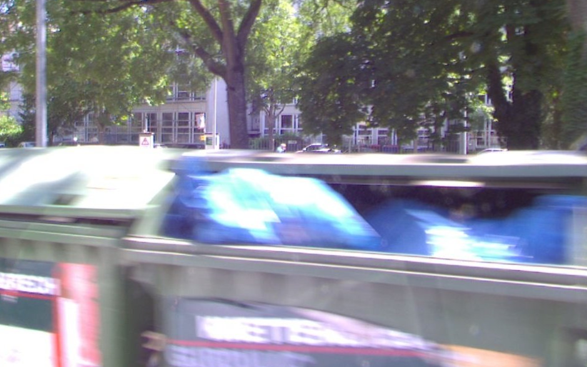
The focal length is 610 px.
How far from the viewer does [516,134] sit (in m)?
16.3

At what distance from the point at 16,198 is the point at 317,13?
19875 mm

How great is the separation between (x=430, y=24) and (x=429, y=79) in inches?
57.9

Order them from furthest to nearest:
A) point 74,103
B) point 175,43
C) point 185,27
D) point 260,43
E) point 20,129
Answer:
point 20,129 → point 74,103 → point 260,43 → point 175,43 → point 185,27

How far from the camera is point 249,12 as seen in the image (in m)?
14.2

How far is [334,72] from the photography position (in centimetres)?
1683

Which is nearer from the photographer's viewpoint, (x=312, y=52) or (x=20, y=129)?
(x=312, y=52)

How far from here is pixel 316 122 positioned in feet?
60.2

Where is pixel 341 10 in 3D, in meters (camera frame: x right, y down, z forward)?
(1.63, -5.80, 21.26)

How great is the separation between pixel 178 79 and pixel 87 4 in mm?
9058

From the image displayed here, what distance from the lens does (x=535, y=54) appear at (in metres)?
16.2

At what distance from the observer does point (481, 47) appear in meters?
16.8

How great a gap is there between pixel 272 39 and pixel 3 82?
880 centimetres

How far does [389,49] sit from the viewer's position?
1737 cm

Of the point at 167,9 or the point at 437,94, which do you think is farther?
the point at 167,9

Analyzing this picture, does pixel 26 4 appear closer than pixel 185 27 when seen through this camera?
Yes

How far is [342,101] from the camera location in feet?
56.6

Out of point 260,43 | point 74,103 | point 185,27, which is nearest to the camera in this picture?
point 185,27

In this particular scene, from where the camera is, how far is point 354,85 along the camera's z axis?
16.7 m

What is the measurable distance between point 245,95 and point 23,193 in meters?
12.0

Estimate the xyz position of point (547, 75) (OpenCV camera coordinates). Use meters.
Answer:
(5.46, -2.26, 13.63)

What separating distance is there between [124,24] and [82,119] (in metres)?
39.4

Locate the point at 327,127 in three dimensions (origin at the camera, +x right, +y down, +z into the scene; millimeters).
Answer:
(914, -1525, 17242)
